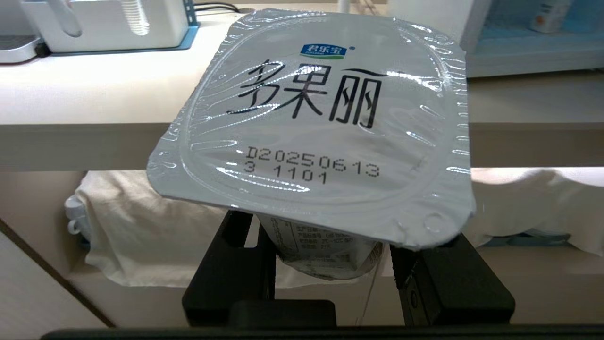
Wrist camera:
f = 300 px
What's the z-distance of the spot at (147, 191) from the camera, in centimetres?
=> 76.4 centimetres
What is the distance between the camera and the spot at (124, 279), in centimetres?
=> 80.4 centimetres
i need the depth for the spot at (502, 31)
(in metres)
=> 0.597 metres
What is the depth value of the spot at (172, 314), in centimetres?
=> 92.5 centimetres
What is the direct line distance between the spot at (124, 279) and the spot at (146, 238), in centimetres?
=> 12.1 centimetres
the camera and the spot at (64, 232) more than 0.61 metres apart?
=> yes
